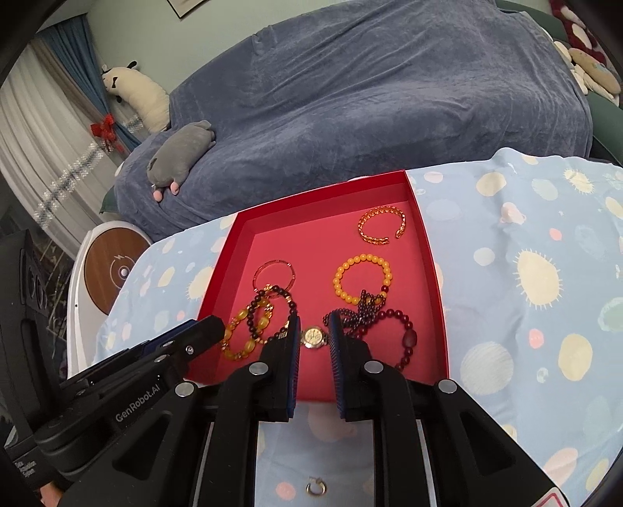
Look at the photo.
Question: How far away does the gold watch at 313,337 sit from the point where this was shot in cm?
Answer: 22.3 cm.

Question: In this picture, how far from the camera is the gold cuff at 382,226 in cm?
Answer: 28.4 cm.

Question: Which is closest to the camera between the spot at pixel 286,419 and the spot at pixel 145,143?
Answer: The spot at pixel 286,419.

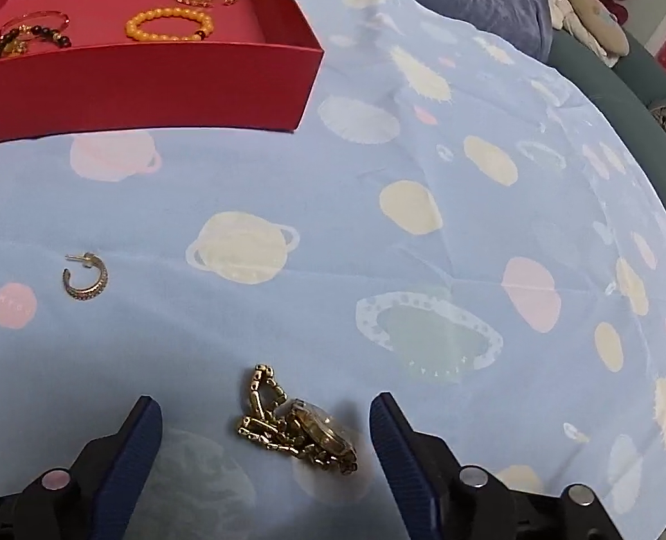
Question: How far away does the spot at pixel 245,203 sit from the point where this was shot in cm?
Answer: 16.5 cm.

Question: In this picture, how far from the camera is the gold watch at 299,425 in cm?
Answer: 11.5 cm.

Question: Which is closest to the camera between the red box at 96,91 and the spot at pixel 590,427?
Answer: The red box at 96,91.

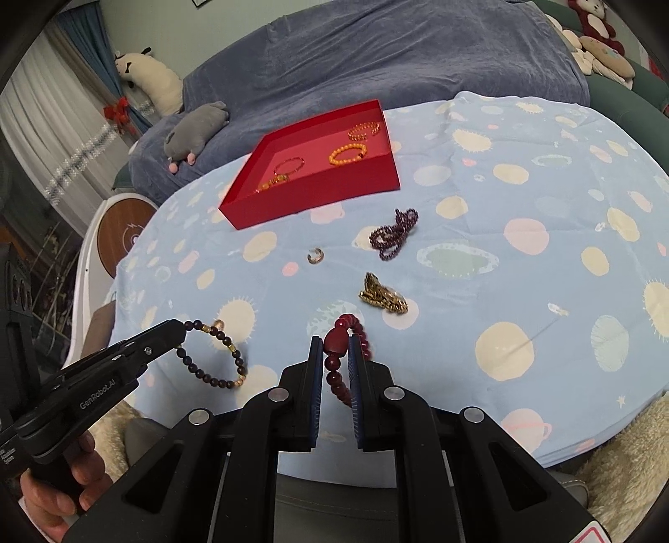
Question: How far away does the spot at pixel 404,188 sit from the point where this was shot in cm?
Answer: 28.7 cm.

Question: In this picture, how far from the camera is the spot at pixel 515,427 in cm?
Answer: 12.0 cm.

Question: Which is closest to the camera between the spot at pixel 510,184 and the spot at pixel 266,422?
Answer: The spot at pixel 266,422.

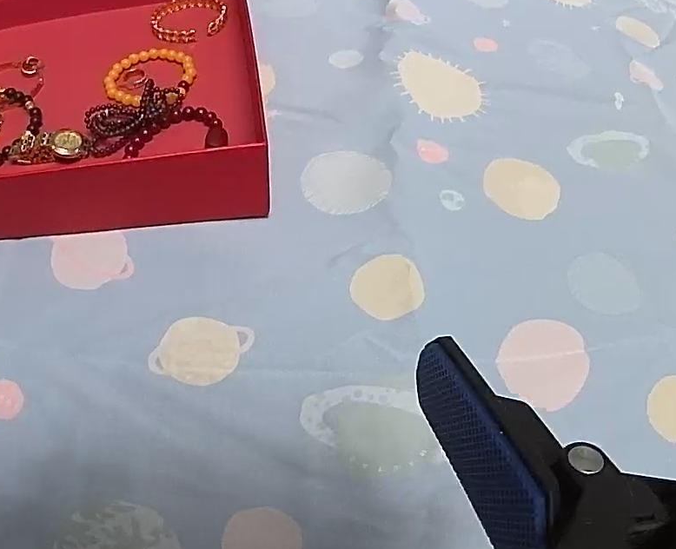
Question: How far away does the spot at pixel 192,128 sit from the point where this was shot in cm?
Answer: 30.5 cm.

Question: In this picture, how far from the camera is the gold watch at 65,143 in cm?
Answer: 27.8 cm.

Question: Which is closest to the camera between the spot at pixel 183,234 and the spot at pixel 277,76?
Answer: The spot at pixel 183,234.

